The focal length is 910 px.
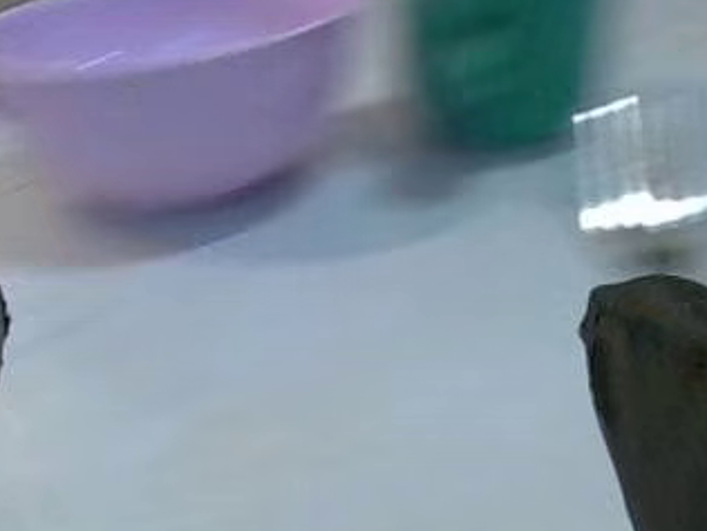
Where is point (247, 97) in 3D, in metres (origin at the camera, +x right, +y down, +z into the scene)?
(-0.033, -0.050, 0.272)

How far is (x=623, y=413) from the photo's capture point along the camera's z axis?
0.325 ft

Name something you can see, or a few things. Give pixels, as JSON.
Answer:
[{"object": "bowl", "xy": [159, 68]}]

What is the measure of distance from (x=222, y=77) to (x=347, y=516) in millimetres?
136

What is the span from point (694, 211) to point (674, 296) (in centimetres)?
19.9

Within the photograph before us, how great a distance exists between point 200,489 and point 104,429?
0.033 meters

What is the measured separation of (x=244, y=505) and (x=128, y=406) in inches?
1.86

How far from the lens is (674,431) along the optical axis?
87 mm

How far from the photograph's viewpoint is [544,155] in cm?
32.8

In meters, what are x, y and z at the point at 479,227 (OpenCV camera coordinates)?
(0.038, -0.012, 0.288)

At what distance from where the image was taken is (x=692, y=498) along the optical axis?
0.276ft

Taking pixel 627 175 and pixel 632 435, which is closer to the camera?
pixel 632 435

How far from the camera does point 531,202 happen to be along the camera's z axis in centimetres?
29.8

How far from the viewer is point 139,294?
0.867 ft

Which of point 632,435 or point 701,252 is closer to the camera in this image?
point 632,435

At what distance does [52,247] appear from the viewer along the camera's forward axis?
29.7 cm

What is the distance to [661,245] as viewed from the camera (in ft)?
0.869
